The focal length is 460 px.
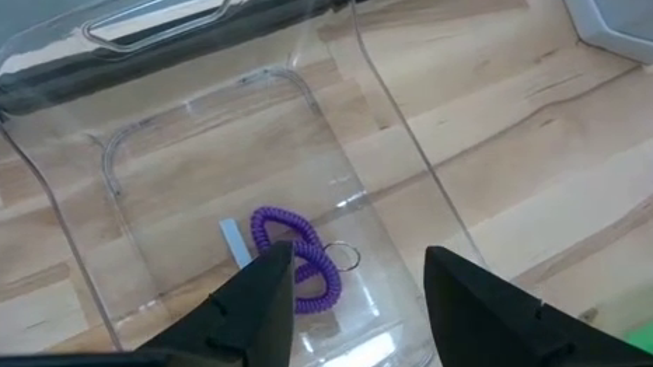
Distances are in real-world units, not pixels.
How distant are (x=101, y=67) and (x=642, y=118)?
403 millimetres

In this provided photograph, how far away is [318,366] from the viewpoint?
0.929ft

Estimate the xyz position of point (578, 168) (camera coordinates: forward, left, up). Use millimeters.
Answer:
(342, -190, 11)

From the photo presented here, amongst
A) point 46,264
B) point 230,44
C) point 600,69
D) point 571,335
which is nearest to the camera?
point 571,335

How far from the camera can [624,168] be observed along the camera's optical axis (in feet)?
1.143

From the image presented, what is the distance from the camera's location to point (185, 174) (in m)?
0.295

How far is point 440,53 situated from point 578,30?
0.122m

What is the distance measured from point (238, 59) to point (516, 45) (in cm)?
21.5

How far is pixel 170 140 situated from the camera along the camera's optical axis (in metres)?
0.299

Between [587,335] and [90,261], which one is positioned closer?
[587,335]

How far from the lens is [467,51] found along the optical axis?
13.69 inches

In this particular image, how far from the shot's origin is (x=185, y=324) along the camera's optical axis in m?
0.067

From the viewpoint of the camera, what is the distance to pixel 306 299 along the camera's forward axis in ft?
0.924

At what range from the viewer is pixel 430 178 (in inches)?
12.65

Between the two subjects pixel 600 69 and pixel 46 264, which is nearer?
pixel 46 264

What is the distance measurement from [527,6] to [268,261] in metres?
0.360

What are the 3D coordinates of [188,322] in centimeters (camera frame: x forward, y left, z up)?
(6.7, 2.1, -2.1)

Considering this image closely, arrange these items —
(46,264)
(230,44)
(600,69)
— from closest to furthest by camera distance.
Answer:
(46,264) → (230,44) → (600,69)

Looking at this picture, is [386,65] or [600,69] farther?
[600,69]

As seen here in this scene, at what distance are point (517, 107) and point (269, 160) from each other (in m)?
0.192

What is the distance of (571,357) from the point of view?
2.31 inches

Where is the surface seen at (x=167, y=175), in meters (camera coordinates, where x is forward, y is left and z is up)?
(0.293, 0.103, 0.005)

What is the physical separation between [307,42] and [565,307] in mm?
262
